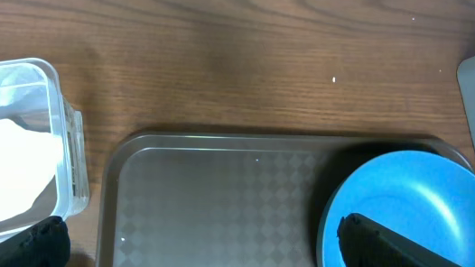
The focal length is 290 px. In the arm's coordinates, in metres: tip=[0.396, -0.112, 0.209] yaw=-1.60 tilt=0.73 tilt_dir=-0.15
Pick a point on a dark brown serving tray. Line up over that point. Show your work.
Dark brown serving tray: at (214, 197)
Going straight down, the gripper lands at: (176, 215)
Error right in the image ≈ 0.039 m
Error up in the image ≈ 0.018 m
Image right, in the arm's axes = (cos(yaw), sin(yaw)) = (cos(-1.60), sin(-1.60)) = (-0.029, -1.000)
Image up, in the arm's axes = (-sin(yaw), cos(yaw)) = (1.000, -0.029)
Move = error right * image right + error up * image up = 0.039 * (-0.029, -1.000) + 0.018 * (1.000, -0.029) = (0.017, -0.040) m
New position = tip + move = (0.396, -0.112) + (0.017, -0.040) = (0.413, -0.152) m
Distance to move = sqrt(0.017^2 + (-0.040)^2) = 0.043 m
Already lined up (within 0.02 m)? 0.043 >= 0.02, so no
